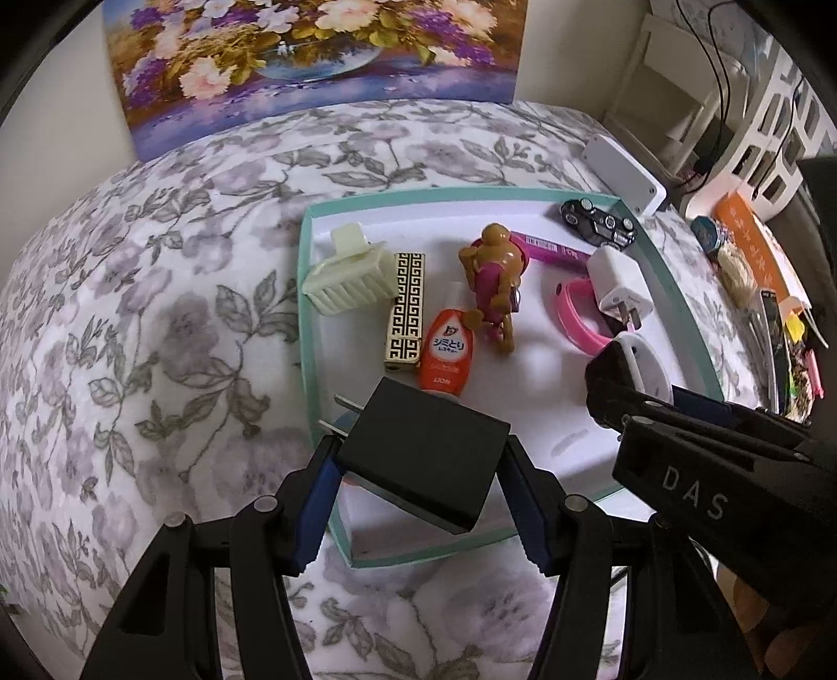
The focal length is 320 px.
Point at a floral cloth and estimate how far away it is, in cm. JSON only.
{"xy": [152, 388], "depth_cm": 17.6}
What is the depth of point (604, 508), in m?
0.167
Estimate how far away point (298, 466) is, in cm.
16.9
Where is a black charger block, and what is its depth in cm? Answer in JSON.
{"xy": [422, 452], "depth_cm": 10.2}
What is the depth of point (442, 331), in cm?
18.2
